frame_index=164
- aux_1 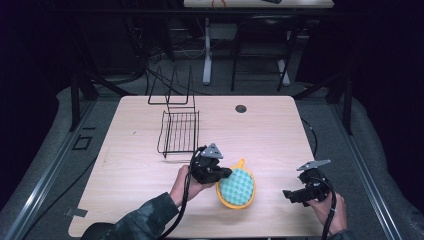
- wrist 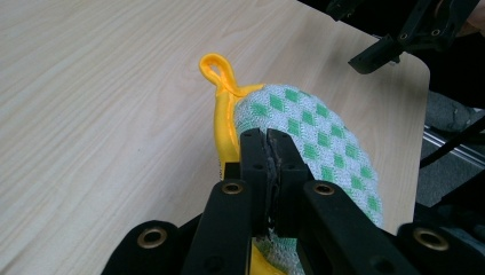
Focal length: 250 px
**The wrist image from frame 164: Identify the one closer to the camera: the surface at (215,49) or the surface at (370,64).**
The surface at (370,64).

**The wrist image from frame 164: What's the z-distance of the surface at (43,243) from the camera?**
About 17.0 centimeters.

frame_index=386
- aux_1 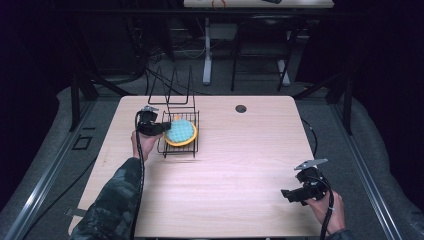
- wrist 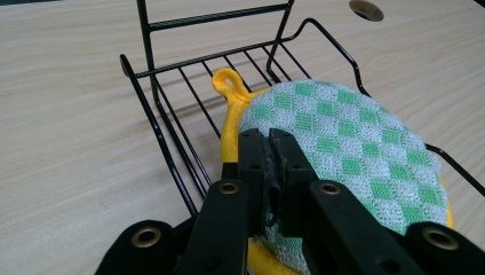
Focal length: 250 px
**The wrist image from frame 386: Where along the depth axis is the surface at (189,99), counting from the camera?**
About 20.2 centimeters.

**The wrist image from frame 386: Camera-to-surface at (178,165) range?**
About 17.1 centimeters.

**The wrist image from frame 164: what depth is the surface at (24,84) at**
About 22.7 centimeters.

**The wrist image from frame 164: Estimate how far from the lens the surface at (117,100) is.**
About 23.4 centimeters.

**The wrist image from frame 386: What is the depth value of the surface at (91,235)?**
About 13.9 centimeters.

